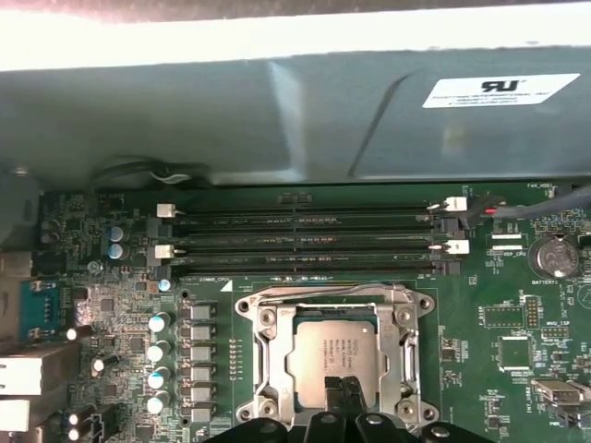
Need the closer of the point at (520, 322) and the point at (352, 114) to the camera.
The point at (352, 114)
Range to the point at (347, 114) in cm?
10.3 centimeters
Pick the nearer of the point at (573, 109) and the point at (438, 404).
The point at (573, 109)
